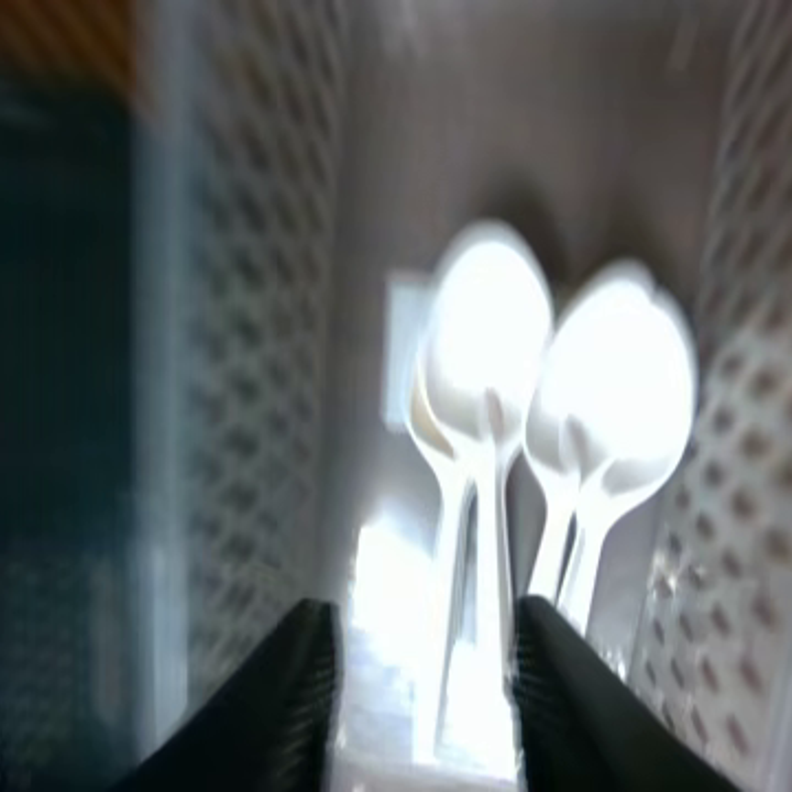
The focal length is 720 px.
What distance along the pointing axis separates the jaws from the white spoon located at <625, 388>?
106mm

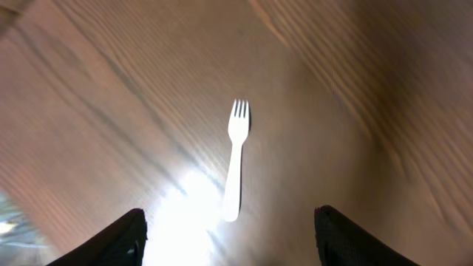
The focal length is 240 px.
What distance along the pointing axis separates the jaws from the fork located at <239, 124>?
213mm

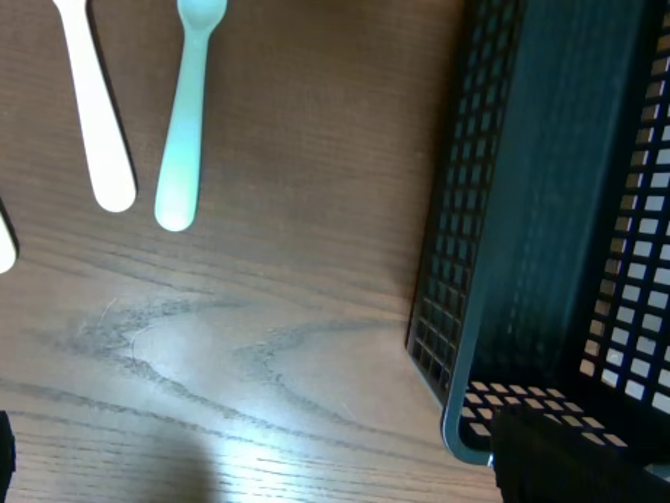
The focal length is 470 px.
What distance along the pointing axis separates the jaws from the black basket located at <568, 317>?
177mm

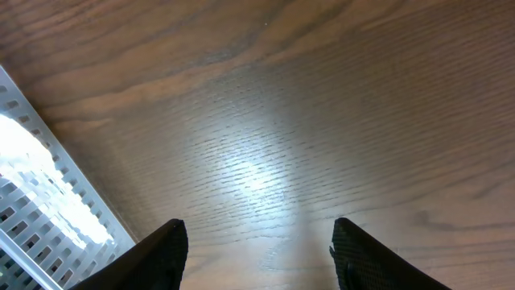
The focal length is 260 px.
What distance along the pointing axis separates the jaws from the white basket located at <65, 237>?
95mm

